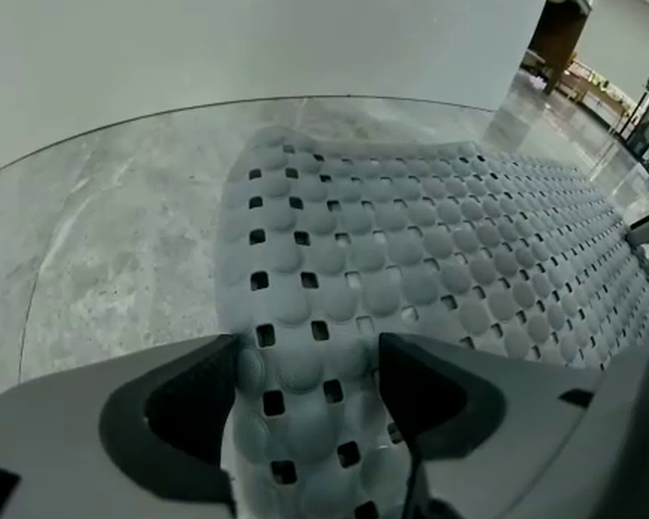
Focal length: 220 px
(1) How far off is the point at <346, 21> from whoever took this picture (centimetres)? No need to be exact. Leave out the unit.
Solution: 19
(2) depth from camera for the point at <124, 51>
Use centimetres. No need to be exact. Leave out the unit.
Solution: 14
(3) Camera distance of the point at <202, 54> (centimetres)? No need to be exact. Leave out the unit.
Solution: 18
(4) the depth at the point at <497, 102> (centimetres)? No need to be exact. Leave out the unit.
Solution: 34
(5) How far is the point at <124, 51> from the point at <497, 102> (centimetres)? No need to be exact. Leave out the unit.
Solution: 64
